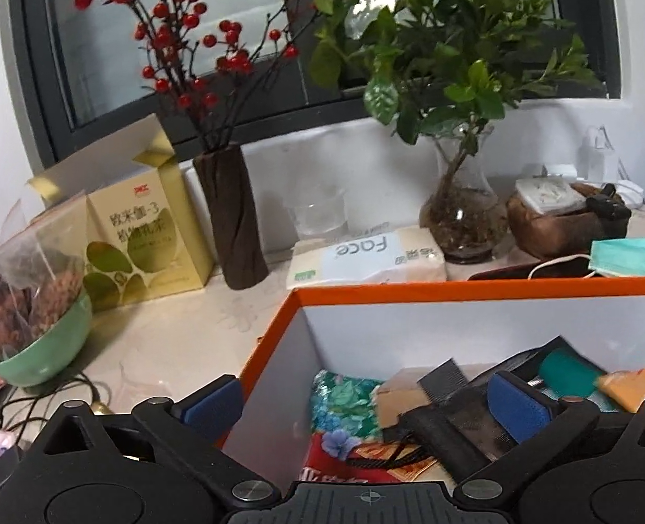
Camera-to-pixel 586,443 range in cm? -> 7.2 centimeters
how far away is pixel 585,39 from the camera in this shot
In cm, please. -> 41.8 centimeters
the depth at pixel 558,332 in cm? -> 20.3 centimeters
